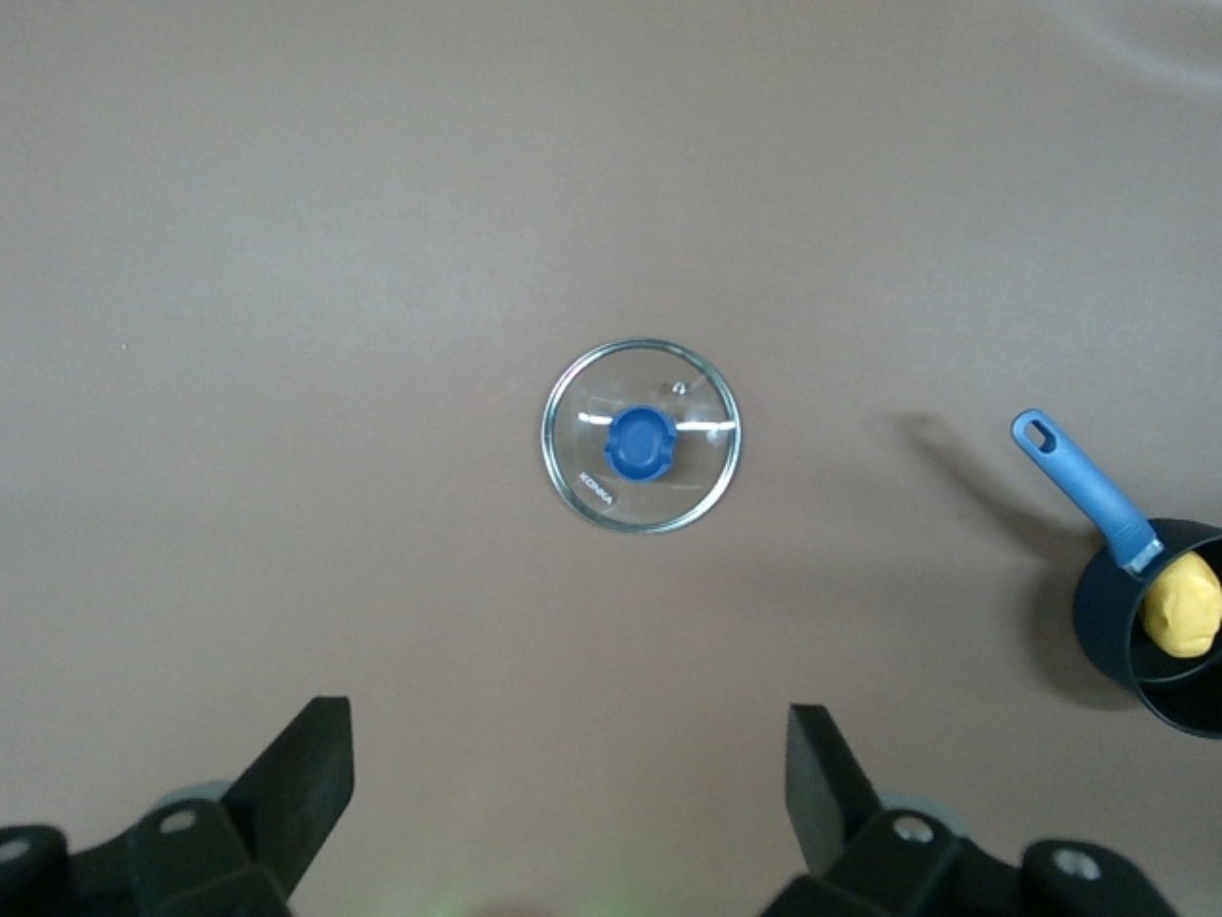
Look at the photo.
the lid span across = 17.3 cm
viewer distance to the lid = 59.2 cm
